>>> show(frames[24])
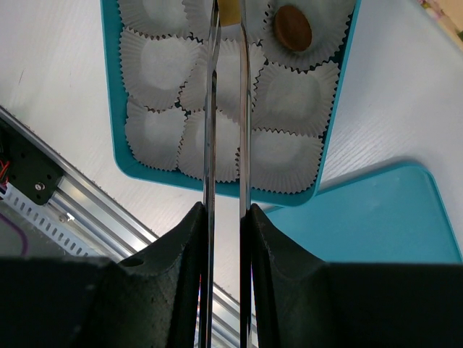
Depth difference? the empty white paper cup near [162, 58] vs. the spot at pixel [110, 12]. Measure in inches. approx. 1.8 inches
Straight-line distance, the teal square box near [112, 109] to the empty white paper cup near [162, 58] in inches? approx. 2.7 inches
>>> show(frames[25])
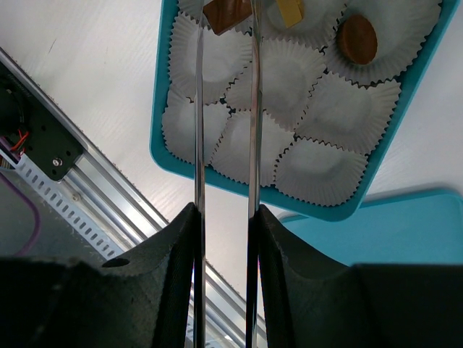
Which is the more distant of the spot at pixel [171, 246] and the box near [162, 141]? the box near [162, 141]
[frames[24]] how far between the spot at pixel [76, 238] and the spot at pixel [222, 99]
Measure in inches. approx. 11.7 inches
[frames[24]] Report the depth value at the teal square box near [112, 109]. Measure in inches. approx. 9.6 inches
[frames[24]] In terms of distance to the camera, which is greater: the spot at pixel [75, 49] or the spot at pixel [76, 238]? the spot at pixel [76, 238]
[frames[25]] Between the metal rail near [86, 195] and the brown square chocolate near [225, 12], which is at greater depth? the metal rail
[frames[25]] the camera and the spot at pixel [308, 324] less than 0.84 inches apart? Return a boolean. false
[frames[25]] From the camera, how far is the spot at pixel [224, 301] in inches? approx. 15.0 inches
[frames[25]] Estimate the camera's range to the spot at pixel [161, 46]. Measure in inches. approx. 8.4 inches
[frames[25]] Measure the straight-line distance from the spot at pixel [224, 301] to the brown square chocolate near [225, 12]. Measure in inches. approx. 13.4 inches
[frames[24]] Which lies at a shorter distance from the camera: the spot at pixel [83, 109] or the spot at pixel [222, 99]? the spot at pixel [222, 99]
